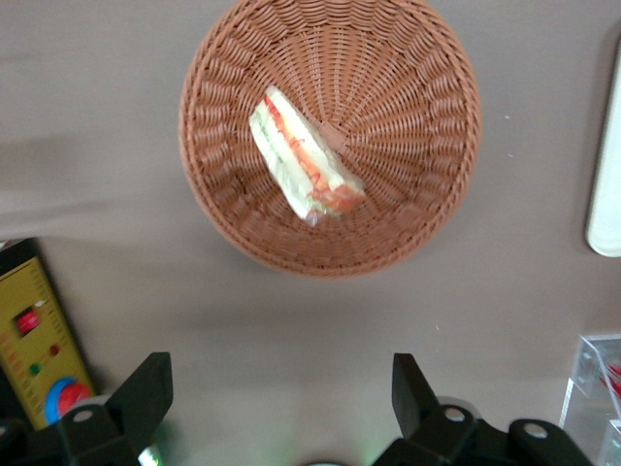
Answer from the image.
<question>How far into the scene is pixel (119, 273), counting from the camera? (in inches) Leave out the unit.</question>
<answer>19.0</answer>
<question>Tell me whether pixel (589, 53) is closer to the camera than pixel (515, 435). Write 1 for yes and 0 for no.</question>
<answer>0</answer>
<question>Does the camera see pixel (253, 94) from a shorter distance than pixel (49, 442)? Write 1 for yes and 0 for no.</question>
<answer>0</answer>
